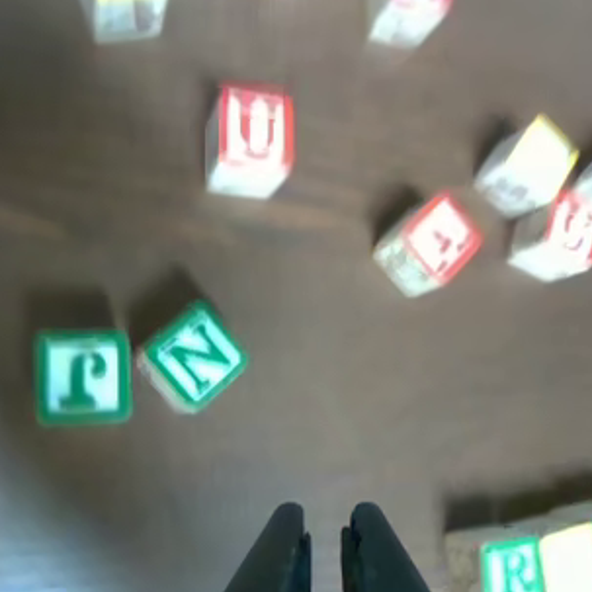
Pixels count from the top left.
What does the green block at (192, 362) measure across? 1.2 inches
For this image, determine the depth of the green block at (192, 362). 9.2 inches
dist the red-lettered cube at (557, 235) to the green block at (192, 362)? 7.3 inches
